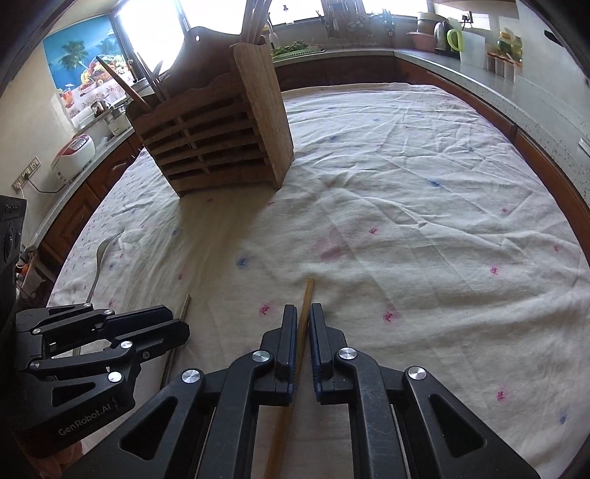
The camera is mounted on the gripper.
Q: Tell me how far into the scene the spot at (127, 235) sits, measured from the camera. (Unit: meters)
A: About 0.230 meters from the camera.
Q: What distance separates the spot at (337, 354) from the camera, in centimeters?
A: Estimated at 7.9 centimeters.
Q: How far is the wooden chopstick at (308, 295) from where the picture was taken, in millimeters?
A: Approximately 134 millimeters.
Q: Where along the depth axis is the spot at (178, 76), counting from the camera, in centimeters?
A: Close to 12.7 centimeters.
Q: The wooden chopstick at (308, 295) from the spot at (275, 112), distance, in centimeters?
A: Best guess: 16.0 centimeters.
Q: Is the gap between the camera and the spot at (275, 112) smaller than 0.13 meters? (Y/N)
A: N.
